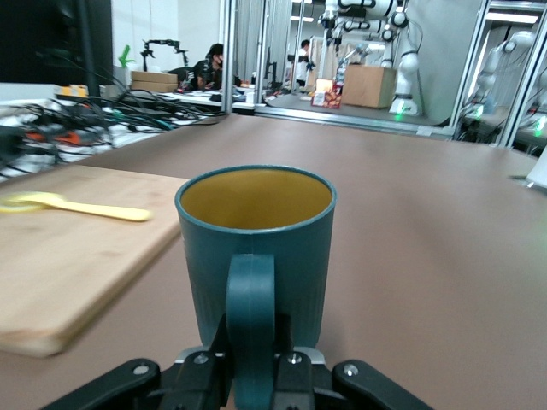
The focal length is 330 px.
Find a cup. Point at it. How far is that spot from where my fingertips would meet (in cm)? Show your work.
Where the fingertips would meet: at (255, 333), depth ≈ 16.4 cm
Cup: at (257, 221), depth ≈ 19.7 cm
Ahead = object depth - fingertip depth = 19.7 - 16.4 = 3.3 cm
Right of the fingertips ≈ -0.1 cm
Down from the fingertips ≈ -5.5 cm
Straight-line distance = √(ahead² + right² + down²) = √(3.3² + (-0.1)² + (-5.5)²) = 6.4 cm
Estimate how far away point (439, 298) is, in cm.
30.3
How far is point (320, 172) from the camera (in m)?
0.69
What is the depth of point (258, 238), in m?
0.12
